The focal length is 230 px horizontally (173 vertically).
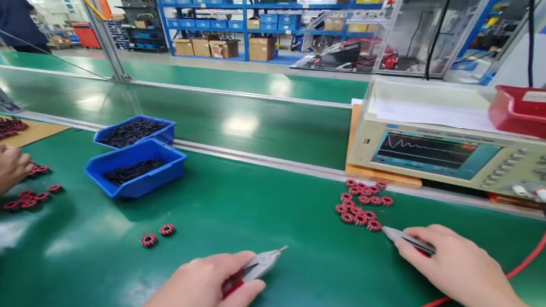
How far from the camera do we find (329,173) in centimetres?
46.8

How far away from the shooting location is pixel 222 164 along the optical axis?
18.98 inches

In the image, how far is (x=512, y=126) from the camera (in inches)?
13.19

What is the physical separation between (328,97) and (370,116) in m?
1.22

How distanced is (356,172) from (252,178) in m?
0.20

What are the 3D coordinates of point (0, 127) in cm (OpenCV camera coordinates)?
(-70.7, -9.1, 58.0)

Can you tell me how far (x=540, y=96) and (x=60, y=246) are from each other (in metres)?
0.77

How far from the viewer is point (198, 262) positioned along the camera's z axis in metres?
0.23

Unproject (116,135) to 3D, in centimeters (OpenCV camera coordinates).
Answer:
(-34.7, -5.4, 50.5)

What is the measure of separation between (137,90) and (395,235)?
1.23m

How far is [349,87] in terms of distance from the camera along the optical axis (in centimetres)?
125.8

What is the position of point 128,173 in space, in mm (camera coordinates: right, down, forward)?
(-269, 47, 436)

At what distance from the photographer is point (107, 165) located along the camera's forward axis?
42.0 centimetres

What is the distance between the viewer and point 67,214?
0.38 meters

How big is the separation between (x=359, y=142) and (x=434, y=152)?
11.6 centimetres

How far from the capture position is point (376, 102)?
17.55 inches

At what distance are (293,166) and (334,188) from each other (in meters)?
0.10

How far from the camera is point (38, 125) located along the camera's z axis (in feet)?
2.00
